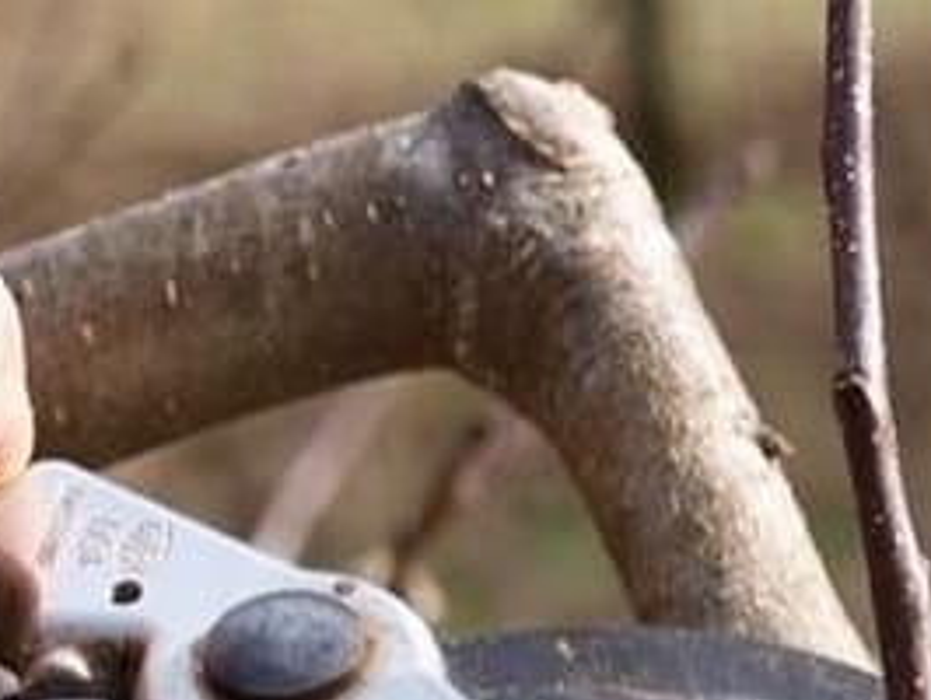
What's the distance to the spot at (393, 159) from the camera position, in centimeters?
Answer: 74.7 cm
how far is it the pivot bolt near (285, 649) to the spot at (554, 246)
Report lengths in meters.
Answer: 0.079 m
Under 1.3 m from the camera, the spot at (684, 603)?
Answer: yes
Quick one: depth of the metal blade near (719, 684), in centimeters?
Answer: 66.3 cm
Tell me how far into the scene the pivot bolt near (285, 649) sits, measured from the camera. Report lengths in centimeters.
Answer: 68.2 cm
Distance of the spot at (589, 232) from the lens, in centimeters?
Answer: 73.2 cm
